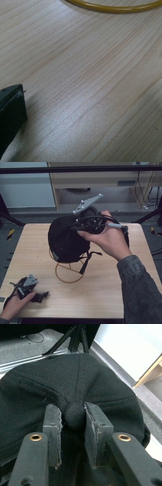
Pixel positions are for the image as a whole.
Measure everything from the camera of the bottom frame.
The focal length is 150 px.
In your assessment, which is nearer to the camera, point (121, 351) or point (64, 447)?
point (64, 447)

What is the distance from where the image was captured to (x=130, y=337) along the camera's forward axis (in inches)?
57.55

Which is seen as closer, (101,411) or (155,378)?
(101,411)

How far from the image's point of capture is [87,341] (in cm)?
148.9

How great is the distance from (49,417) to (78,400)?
2.9 cm

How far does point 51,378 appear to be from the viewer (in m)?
0.112

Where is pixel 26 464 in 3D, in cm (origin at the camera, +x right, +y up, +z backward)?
(-2.0, -2.2, -5.2)

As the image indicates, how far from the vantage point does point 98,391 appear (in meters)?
0.122

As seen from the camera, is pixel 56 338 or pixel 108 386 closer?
pixel 108 386

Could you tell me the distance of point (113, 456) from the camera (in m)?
0.068

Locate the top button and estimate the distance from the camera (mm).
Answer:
(75, 416), 96 mm

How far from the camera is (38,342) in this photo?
1609 mm

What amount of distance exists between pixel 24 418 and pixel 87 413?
52 mm

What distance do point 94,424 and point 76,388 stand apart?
37 mm

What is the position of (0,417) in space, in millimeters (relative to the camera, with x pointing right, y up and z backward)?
(-75, -12, -127)

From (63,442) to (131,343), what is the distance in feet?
5.169

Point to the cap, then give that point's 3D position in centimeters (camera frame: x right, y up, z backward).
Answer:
(51,387), at (-2.2, 1.3, -10.5)

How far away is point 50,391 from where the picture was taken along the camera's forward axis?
10.4cm

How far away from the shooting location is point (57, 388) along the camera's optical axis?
0.105 meters
